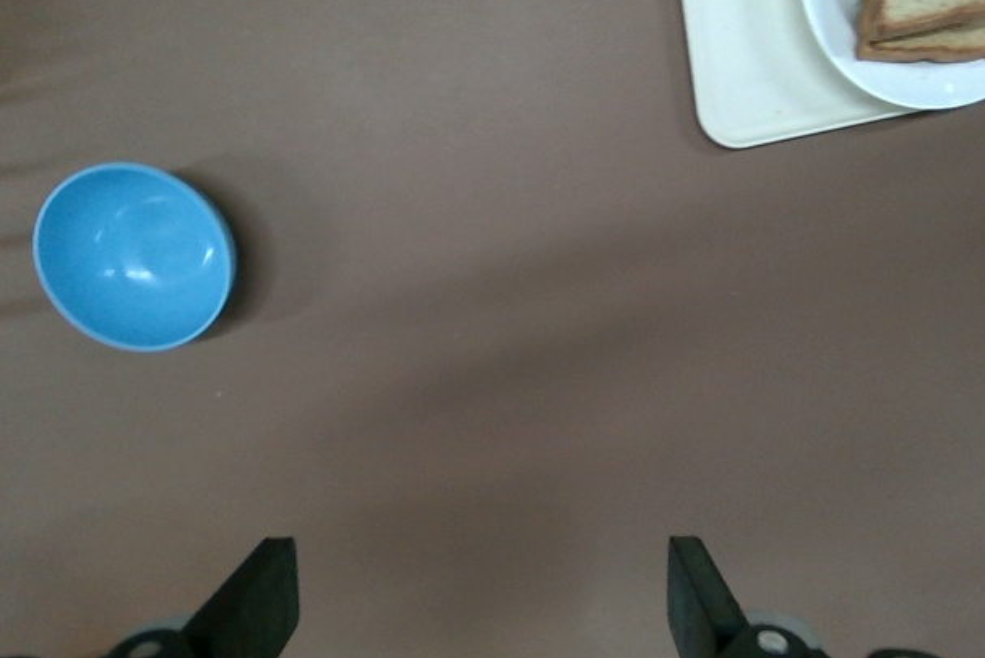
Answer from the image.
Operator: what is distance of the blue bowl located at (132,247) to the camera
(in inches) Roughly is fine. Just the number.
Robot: 19
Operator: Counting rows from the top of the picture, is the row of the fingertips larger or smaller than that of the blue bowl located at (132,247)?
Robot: larger
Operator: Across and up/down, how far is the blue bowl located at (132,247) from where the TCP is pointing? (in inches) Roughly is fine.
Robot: 11 to the left, 3 up
